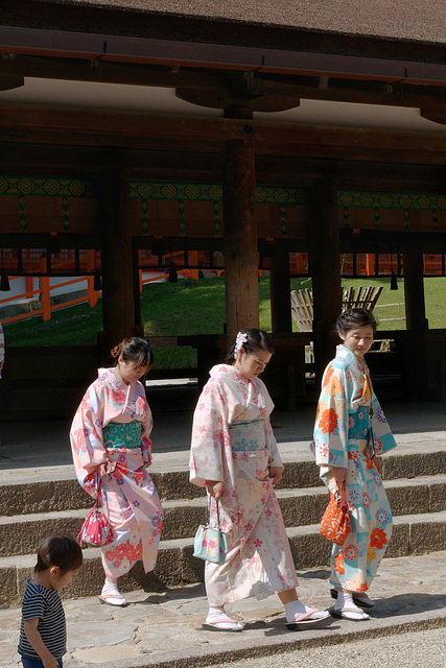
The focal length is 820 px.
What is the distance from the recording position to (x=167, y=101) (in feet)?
23.9

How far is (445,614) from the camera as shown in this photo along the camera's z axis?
14.0 ft

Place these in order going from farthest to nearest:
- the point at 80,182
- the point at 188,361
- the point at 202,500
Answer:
the point at 188,361, the point at 80,182, the point at 202,500

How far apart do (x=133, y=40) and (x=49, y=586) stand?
428cm

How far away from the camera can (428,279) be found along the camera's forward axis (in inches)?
1081

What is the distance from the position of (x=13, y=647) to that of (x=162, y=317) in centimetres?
1756

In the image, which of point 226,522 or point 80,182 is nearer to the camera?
point 226,522

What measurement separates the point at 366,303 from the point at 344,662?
12.8 metres

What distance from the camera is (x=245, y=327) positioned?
7383 mm

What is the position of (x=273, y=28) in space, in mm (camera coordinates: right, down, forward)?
(393, -2398, 6449)

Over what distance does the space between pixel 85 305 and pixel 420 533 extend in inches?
742

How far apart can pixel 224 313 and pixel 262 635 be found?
57.9 ft

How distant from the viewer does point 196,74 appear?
6.95 m

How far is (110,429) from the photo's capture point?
481 centimetres

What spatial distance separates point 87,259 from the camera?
11797mm

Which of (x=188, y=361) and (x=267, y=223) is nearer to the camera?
(x=267, y=223)

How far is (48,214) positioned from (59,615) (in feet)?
22.5

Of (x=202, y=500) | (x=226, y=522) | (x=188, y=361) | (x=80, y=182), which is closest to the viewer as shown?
(x=226, y=522)

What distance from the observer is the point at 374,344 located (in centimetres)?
1520

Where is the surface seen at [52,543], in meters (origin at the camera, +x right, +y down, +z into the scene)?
(-0.61, 0.75, 2.93)

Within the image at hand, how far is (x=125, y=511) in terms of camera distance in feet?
15.5

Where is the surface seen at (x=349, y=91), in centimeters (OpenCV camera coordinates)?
(114, -218, 738)

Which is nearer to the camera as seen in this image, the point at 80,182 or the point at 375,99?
the point at 375,99
